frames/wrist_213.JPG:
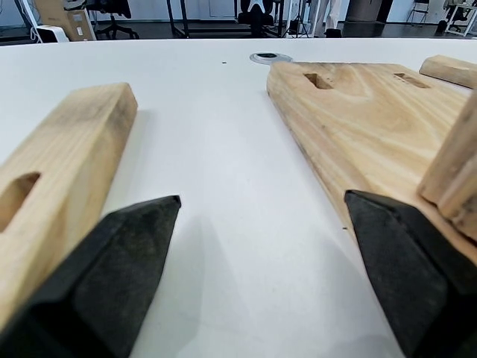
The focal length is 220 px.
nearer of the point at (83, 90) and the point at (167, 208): The point at (167, 208).
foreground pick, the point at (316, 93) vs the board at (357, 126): The board at (357, 126).
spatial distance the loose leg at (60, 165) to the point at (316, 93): 181 mm.
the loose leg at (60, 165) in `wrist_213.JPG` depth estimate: 109 mm.
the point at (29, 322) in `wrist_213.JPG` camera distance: 43 mm.
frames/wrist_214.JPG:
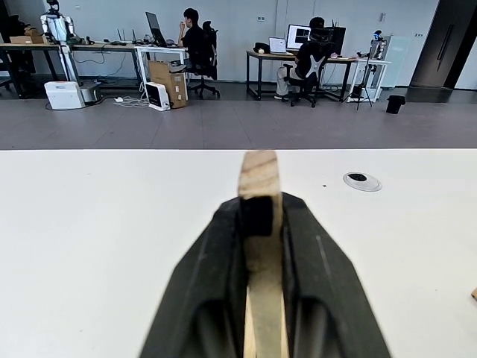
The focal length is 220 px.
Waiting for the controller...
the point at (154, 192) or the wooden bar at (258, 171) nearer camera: The wooden bar at (258, 171).
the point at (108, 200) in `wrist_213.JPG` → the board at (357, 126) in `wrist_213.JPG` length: 161 mm.
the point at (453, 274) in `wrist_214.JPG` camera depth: 244 mm.
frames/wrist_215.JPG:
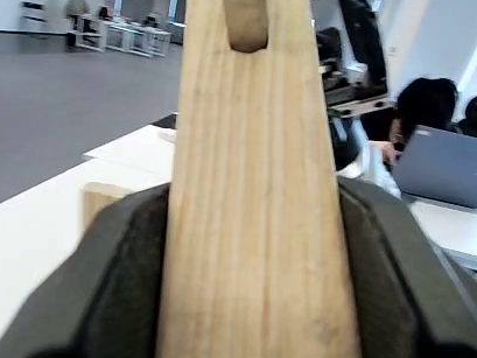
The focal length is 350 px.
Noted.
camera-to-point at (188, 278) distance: 76 mm.
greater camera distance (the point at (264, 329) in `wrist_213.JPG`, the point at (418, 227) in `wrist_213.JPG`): The point at (264, 329) in `wrist_213.JPG`.
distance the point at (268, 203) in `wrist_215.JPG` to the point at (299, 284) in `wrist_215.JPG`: 19 mm.
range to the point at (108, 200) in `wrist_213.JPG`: 128 mm.
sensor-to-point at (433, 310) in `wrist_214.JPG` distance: 208 mm.
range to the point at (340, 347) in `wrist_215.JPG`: 69 mm.
